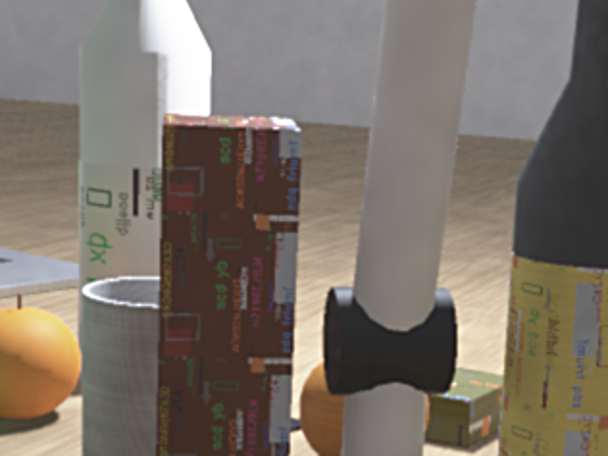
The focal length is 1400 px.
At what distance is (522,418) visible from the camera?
2.223ft

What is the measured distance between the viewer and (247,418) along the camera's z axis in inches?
26.06

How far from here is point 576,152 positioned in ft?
2.148

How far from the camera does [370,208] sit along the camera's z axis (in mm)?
638

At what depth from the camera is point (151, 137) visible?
3.145ft

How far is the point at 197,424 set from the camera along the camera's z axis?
2.167 ft

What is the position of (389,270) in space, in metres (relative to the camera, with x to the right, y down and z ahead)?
(0.039, 0.019, 0.642)

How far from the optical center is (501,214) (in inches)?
80.95

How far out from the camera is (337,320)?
25.94 inches

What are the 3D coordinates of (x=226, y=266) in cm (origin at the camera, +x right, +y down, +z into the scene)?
(-3.6, 1.8, 65.1)

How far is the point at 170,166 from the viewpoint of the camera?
0.642 metres
